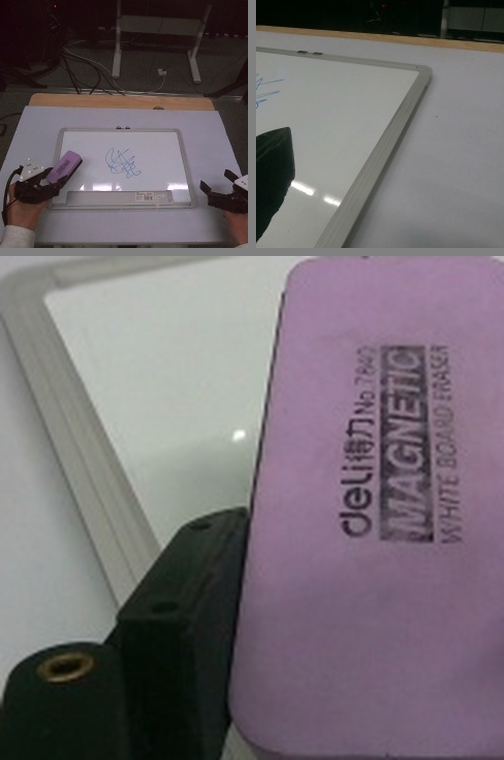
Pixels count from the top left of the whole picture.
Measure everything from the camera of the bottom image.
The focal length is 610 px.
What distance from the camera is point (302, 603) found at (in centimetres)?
8.3

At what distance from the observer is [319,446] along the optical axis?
0.321 feet

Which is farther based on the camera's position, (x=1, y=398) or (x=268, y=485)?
(x=1, y=398)

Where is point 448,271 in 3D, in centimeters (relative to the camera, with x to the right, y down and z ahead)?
(4.0, -4.8, 12.2)

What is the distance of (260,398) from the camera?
229mm

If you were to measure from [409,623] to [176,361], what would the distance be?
0.183 metres

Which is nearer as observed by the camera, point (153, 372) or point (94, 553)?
point (94, 553)

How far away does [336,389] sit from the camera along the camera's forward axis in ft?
0.343

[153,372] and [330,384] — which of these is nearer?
[330,384]

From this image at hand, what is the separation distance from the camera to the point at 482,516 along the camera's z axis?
0.087m

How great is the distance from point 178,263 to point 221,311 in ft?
0.125

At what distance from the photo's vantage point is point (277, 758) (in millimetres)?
76

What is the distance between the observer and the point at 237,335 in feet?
0.825

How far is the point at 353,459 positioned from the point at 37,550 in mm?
132

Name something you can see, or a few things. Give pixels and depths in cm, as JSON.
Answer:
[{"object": "eraser", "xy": [409, 522], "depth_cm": 8.8}, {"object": "whiteboard", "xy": [170, 378], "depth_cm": 23.5}]

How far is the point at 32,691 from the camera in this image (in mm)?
66

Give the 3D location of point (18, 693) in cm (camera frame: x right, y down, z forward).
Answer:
(-2.3, 1.9, 6.5)

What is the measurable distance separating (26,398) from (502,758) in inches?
8.41
